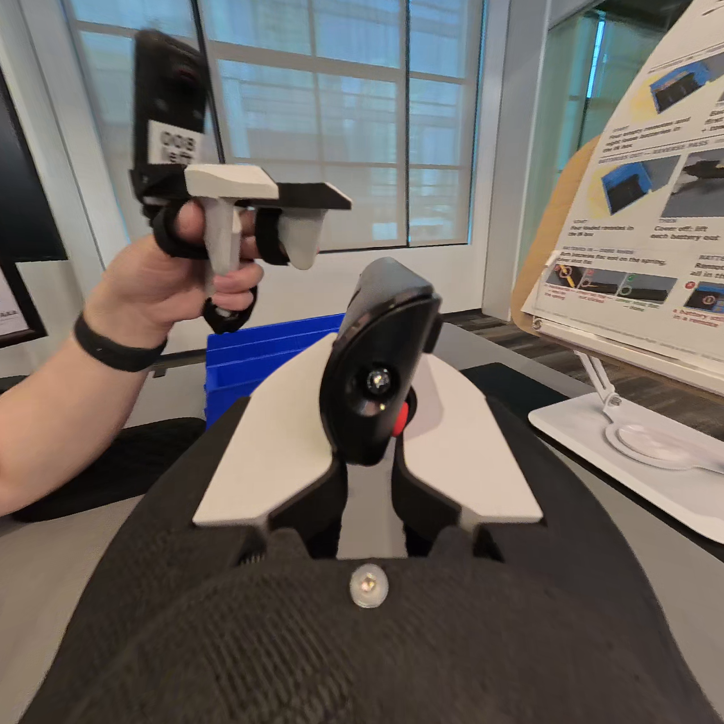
Distance of the spot at (x=123, y=99) from the lens? Round it.
217 cm
How far apart are the spot at (x=436, y=492) and the spot at (x=176, y=535) in real space, point to point? Round it.
5 cm
What's the z-distance of the spot at (x=332, y=308) from the camera? Round it.
304 cm
